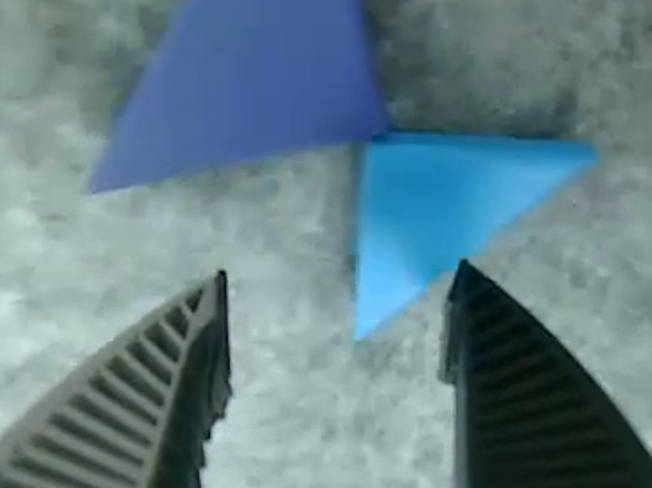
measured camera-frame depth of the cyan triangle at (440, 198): 13 cm
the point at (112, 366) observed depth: 10 cm
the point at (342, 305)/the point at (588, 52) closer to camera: the point at (588, 52)
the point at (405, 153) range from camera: 13 cm
